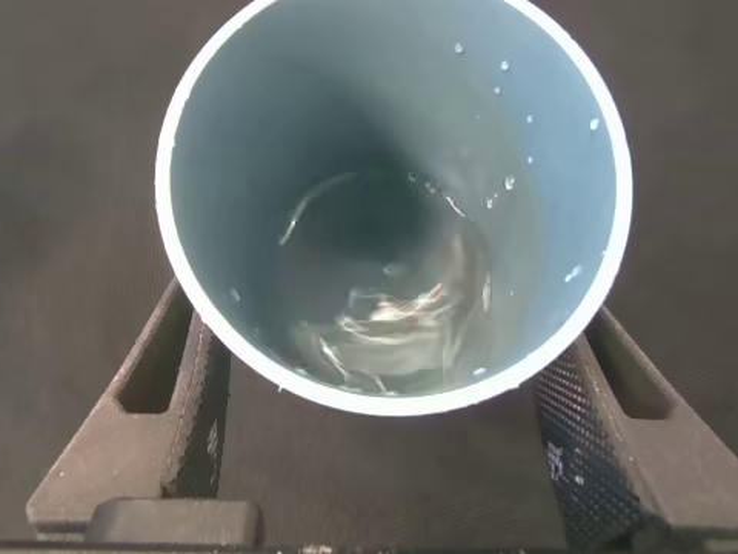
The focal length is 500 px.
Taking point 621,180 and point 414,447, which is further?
point 414,447

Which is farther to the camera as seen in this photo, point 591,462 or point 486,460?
point 486,460

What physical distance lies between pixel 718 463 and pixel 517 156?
0.07m

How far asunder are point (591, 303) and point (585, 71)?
41 millimetres

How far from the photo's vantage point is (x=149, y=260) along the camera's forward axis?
237mm

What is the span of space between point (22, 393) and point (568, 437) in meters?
0.23

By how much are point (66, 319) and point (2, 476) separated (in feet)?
0.23

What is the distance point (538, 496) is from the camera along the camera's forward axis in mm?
207

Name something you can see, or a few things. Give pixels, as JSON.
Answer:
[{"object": "cup", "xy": [314, 139]}]

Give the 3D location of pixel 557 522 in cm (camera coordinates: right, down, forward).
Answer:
(7.6, 9.9, 20.4)

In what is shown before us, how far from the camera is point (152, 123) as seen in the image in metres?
0.27

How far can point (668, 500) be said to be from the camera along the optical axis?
7.3 cm

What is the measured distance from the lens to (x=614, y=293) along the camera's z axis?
0.23m

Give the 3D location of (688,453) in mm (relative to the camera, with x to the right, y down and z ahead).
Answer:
(50, 27, 80)

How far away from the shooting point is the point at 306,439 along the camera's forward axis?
0.21 m

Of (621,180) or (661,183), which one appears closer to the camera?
(621,180)

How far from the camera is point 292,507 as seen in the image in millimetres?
205

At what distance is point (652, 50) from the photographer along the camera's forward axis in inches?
10.86
